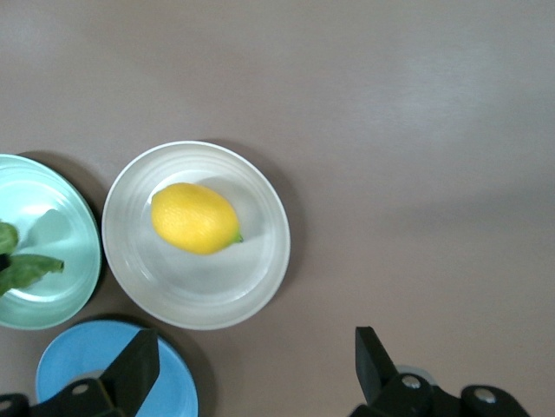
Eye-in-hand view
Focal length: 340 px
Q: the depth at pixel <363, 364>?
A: ~13.5cm
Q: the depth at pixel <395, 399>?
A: ~9.6cm
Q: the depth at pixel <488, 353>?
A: ~35.6cm
